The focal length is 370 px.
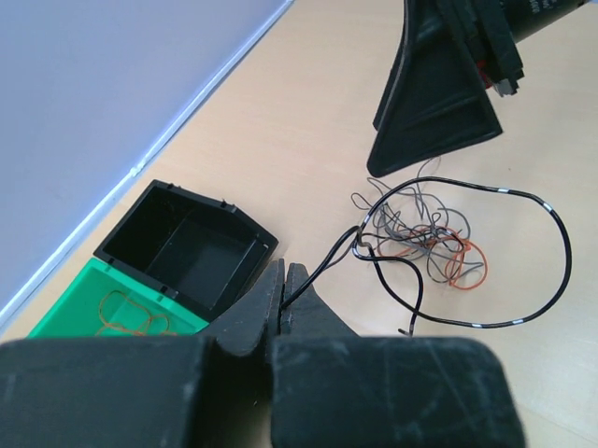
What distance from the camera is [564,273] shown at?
359 mm

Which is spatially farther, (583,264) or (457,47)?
(583,264)

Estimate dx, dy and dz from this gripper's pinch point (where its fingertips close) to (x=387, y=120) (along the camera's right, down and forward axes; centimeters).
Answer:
(5.6, -8.0, 6.5)

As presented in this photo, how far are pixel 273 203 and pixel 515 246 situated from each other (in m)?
0.295

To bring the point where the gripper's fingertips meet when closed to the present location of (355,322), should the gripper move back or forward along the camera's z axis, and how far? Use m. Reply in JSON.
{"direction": "forward", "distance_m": 0.239}

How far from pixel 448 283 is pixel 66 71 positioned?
1.827ft

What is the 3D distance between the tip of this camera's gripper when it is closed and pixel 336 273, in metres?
0.279

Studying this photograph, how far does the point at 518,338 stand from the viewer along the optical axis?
0.341 metres

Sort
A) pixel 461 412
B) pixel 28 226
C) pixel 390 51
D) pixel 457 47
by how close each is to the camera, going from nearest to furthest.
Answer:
1. pixel 461 412
2. pixel 457 47
3. pixel 28 226
4. pixel 390 51

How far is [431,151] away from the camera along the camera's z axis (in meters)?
0.214

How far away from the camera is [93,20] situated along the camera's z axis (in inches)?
19.54

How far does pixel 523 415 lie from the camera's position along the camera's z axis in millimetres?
309

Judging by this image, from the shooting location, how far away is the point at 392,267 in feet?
1.342

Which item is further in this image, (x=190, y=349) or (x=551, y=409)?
(x=551, y=409)

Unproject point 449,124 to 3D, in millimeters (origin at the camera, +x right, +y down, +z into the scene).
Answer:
(83, -59, 203)

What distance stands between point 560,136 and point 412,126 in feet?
1.129

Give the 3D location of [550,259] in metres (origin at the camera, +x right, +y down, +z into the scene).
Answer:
(0.255, 0.031, 0.370)

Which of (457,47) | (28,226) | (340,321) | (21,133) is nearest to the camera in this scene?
(340,321)

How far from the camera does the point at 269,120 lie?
592 mm

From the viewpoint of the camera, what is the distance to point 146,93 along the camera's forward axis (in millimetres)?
601

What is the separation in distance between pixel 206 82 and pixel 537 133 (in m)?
0.556

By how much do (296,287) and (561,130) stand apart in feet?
1.588

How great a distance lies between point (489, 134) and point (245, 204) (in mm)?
367

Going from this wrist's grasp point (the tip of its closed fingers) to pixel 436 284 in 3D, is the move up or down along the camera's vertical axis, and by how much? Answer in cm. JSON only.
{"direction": "down", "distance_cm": 4.2}

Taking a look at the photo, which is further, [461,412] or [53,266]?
[53,266]

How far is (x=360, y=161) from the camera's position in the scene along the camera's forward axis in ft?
1.643

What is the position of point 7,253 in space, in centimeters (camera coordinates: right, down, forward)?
(-41.6, 3.4, 51.1)
